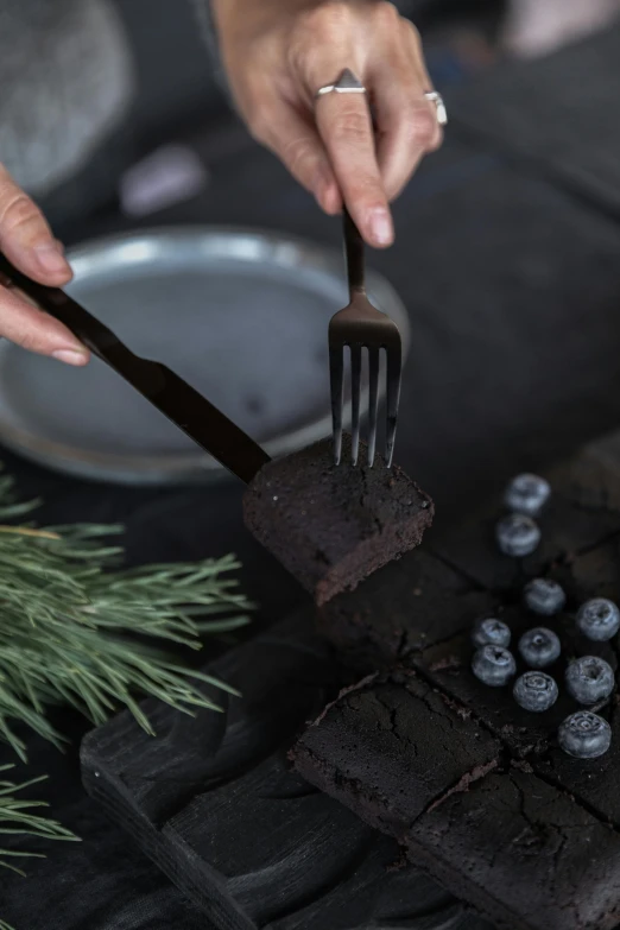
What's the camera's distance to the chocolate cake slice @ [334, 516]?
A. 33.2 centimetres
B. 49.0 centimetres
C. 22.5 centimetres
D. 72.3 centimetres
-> B
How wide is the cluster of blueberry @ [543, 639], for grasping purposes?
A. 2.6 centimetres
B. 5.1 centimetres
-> B
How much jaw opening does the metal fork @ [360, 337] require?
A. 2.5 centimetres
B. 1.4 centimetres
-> A
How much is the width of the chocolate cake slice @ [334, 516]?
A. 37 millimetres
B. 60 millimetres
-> B
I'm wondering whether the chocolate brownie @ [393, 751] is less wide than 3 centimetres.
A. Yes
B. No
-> B
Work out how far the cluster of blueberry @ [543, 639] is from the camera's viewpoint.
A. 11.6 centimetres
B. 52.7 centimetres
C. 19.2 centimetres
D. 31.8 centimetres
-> B
